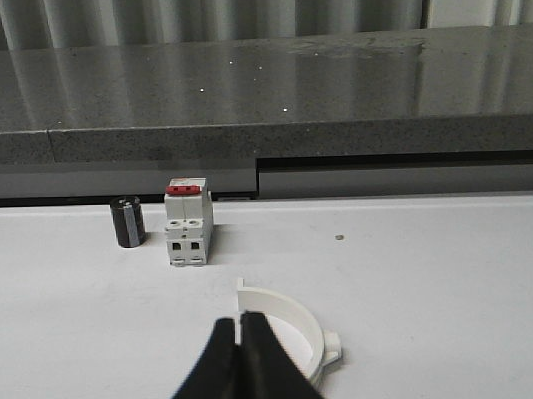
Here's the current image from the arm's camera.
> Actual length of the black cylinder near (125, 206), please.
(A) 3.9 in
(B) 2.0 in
B
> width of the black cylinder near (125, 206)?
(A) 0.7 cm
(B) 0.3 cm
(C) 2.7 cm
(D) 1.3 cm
C
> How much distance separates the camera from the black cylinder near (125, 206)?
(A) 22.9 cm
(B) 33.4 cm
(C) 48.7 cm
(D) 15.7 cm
C
